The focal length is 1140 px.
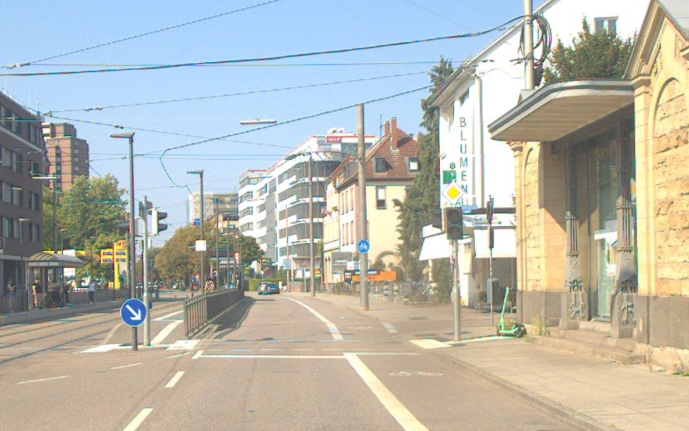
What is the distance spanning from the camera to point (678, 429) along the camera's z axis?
38.1 feet

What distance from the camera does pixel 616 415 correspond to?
12.9 meters

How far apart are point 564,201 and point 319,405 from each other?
1185 cm

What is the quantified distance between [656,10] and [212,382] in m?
8.73

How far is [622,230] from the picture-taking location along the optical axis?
797 inches

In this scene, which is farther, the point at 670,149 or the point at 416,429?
the point at 670,149

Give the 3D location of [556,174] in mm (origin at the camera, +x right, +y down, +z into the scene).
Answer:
(4586, -848, 25182)

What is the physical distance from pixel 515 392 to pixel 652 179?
4392 mm

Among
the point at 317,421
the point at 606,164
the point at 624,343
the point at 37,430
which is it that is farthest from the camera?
the point at 606,164

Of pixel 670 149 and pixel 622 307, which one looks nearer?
pixel 670 149

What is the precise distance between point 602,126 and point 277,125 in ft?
108

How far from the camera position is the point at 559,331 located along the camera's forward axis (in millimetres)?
24129

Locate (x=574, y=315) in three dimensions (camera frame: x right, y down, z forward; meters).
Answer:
(4.65, 1.94, 23.37)

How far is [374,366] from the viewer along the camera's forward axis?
71.1 feet

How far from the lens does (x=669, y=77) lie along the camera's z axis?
17596 millimetres

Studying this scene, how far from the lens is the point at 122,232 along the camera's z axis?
25.5 meters

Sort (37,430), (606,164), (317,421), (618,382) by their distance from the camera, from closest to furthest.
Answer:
1. (37,430)
2. (317,421)
3. (618,382)
4. (606,164)

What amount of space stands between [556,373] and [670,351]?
5.80ft

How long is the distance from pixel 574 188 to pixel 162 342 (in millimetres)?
11889

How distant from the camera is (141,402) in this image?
14819 mm

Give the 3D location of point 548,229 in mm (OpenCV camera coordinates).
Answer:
(4421, 289, 25083)

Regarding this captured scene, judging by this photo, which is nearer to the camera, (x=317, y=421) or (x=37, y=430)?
(x=37, y=430)

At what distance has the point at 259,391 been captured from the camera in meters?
16.4
